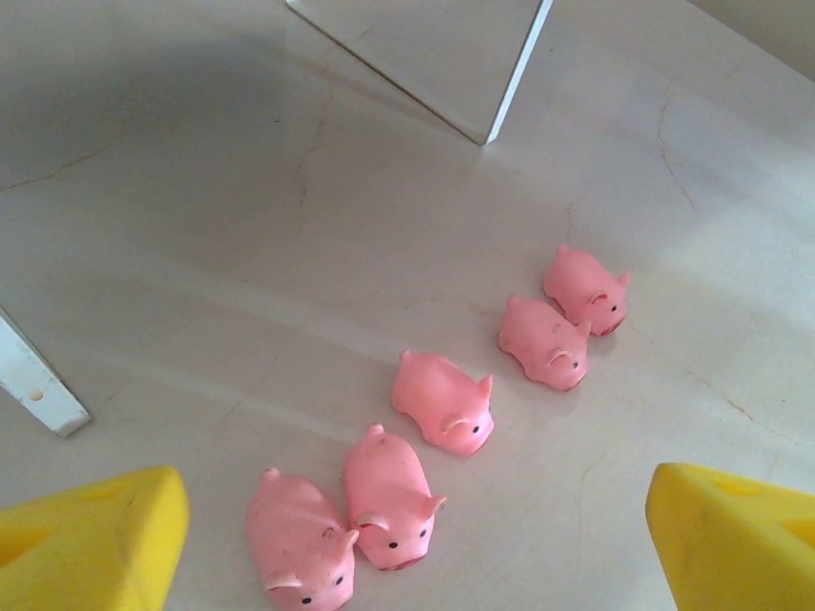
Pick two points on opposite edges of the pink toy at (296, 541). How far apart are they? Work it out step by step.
Real span ≈ 3.4 cm
Edges: (248, 536), (352, 547)
Span in the image = √((352 − 248)² + (547 − 536)²) = 105 px
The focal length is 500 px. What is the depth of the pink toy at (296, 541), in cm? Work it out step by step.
Distance from the camera = focal length × real span ÷ span in the image = 500 × 3.4 ÷ 105 = 16.2 cm
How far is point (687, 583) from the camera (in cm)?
8.3
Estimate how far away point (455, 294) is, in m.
0.26
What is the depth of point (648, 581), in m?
0.20
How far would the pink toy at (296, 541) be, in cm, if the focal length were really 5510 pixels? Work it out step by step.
Distance from the camera = focal length × real span ÷ span in the image = 5510 × 3.4 ÷ 105 = 178.4 cm
